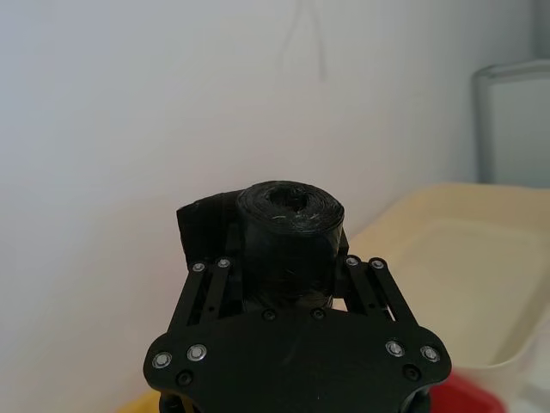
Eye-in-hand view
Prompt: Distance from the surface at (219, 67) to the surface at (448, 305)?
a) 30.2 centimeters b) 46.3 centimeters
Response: b) 46.3 centimeters

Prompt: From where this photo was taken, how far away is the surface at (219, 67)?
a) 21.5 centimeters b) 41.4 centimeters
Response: b) 41.4 centimeters

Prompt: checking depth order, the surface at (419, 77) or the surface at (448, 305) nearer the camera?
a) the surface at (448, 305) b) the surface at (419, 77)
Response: a) the surface at (448, 305)

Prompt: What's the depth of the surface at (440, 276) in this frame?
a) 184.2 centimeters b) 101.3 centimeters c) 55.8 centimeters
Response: c) 55.8 centimeters

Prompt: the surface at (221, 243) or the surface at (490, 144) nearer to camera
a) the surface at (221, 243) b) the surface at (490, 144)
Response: a) the surface at (221, 243)

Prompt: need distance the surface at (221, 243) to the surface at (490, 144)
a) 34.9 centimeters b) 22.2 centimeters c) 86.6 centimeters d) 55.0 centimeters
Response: c) 86.6 centimeters

